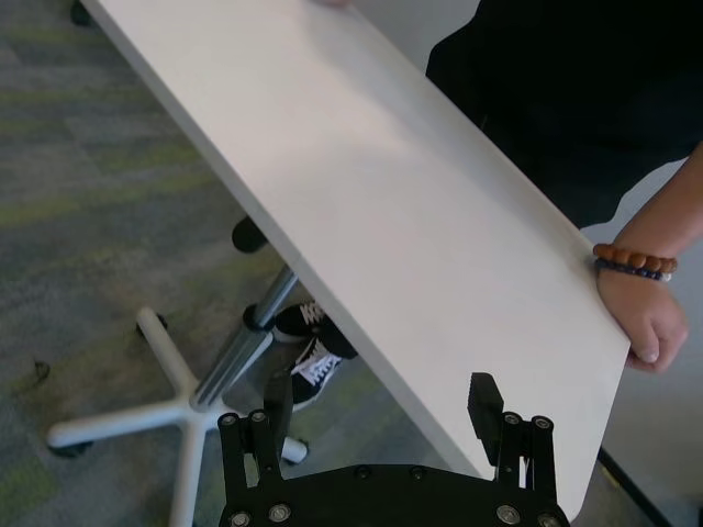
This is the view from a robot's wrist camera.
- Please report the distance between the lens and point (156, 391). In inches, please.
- 36.7 in
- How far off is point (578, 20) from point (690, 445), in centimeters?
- 143.5 cm
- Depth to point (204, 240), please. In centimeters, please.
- 123.0 cm
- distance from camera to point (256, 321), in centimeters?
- 63.5 cm
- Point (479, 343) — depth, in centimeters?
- 29.5 cm
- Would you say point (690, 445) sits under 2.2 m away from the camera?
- yes
